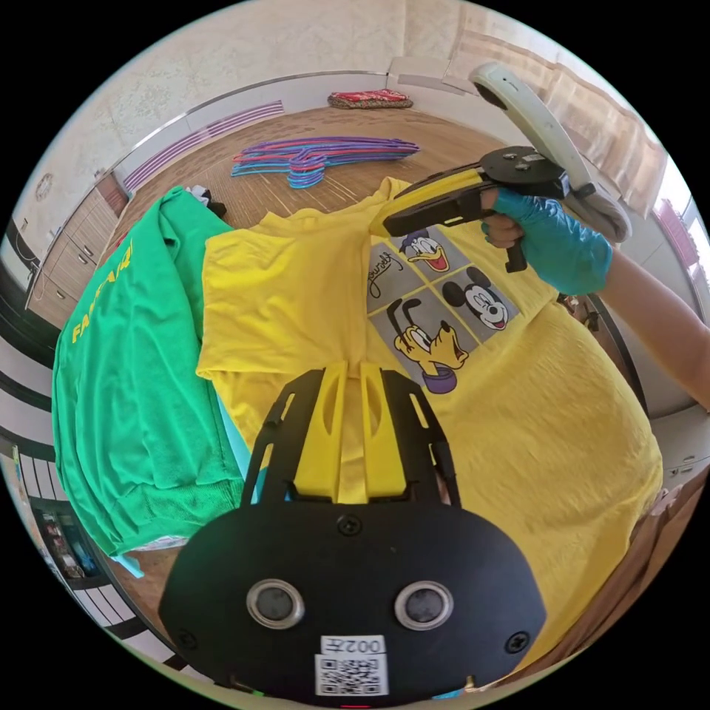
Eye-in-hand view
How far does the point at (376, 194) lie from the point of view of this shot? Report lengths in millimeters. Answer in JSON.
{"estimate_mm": 363}
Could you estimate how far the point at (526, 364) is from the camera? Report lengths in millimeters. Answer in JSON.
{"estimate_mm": 235}
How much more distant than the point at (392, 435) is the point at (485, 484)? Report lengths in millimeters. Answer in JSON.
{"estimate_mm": 107}
